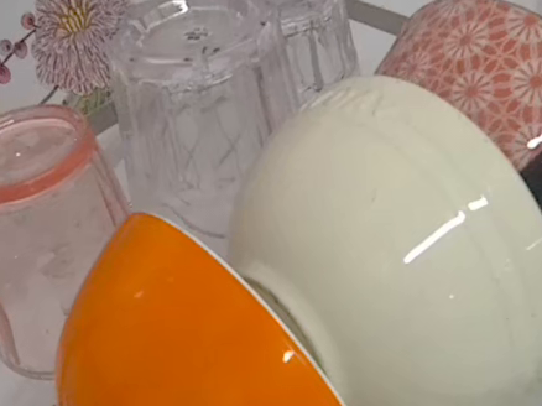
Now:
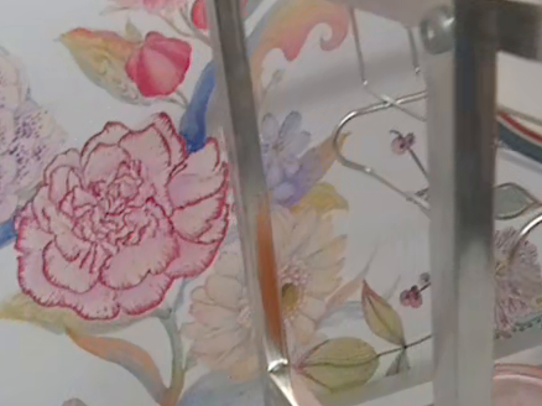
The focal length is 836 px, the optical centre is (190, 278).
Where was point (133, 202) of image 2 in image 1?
out of view
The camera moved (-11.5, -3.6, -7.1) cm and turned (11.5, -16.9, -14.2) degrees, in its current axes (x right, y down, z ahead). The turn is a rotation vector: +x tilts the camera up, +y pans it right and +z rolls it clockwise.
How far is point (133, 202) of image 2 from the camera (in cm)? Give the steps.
In image 1: out of view, so can't triangulate
Depth by eye ≈ 57.8 cm
